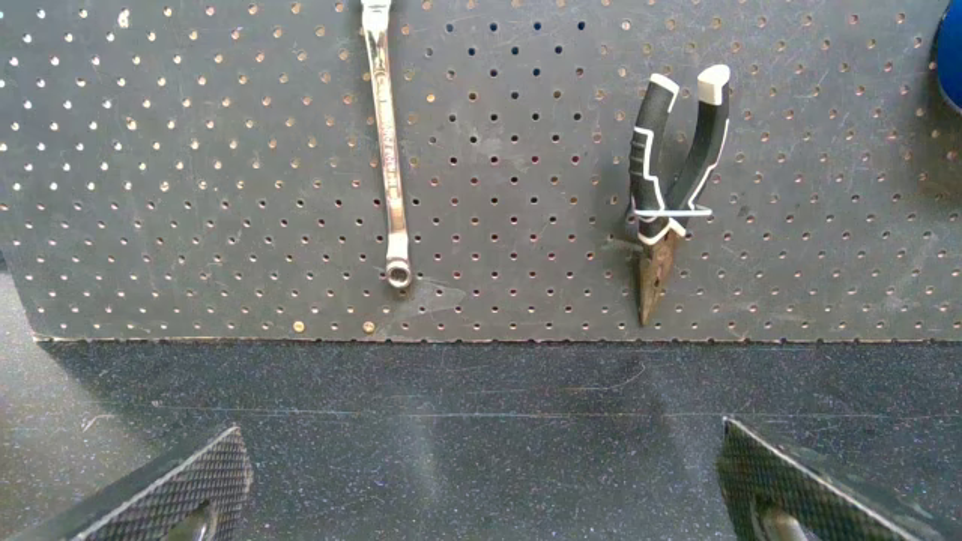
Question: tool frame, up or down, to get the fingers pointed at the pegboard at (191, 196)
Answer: Down

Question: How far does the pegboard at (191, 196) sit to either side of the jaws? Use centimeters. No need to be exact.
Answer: Left: 21 centimeters

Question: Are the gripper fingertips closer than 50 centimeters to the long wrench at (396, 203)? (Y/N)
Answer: Y

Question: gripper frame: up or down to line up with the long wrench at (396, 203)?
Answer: Down

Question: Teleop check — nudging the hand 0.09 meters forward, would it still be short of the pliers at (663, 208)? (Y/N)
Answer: Y

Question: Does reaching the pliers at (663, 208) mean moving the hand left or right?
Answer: Right

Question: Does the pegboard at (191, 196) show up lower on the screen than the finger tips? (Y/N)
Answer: N

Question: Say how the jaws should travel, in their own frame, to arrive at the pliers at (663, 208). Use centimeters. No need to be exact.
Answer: Right: 10 centimeters / down: 2 centimeters / forward: 21 centimeters

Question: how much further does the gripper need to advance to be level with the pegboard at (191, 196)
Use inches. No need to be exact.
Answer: Around 9 inches

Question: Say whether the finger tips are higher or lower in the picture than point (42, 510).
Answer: Higher

